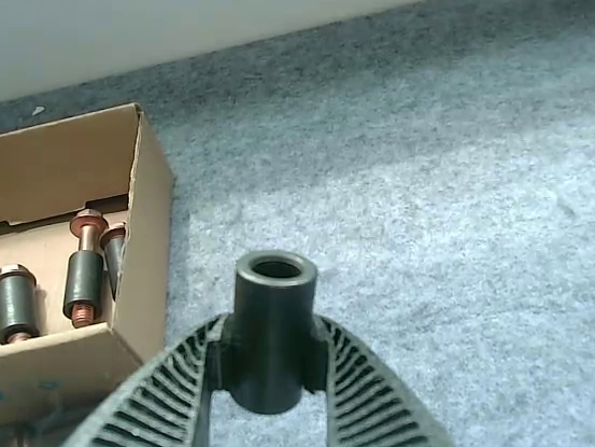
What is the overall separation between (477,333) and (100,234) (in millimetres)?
204

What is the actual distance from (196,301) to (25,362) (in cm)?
8.1

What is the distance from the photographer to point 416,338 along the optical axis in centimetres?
20.8

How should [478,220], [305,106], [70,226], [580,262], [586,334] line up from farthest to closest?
[305,106] → [70,226] → [478,220] → [580,262] → [586,334]

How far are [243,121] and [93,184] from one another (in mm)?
110

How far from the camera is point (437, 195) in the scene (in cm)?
26.4

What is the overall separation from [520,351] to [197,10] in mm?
350

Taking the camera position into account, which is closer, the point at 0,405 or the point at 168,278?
the point at 0,405

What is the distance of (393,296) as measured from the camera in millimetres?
225

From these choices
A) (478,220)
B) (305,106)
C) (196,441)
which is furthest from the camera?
(305,106)

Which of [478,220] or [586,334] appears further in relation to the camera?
[478,220]

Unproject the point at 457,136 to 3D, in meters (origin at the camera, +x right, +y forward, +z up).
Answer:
(0.096, 0.294, 0.052)

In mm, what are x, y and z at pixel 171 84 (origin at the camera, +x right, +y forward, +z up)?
(-102, 398, 113)

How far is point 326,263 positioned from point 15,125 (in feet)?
1.002

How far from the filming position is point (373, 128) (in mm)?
313

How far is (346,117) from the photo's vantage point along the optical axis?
0.326 meters

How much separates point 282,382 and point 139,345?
0.357 ft

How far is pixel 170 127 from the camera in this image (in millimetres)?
355

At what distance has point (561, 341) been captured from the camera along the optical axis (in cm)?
19.7

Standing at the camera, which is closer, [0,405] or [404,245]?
[0,405]

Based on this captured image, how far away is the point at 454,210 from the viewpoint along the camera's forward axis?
0.834 ft

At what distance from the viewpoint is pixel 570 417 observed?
177mm

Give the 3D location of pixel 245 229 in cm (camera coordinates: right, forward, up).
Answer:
(-2.9, 27.1, -0.4)
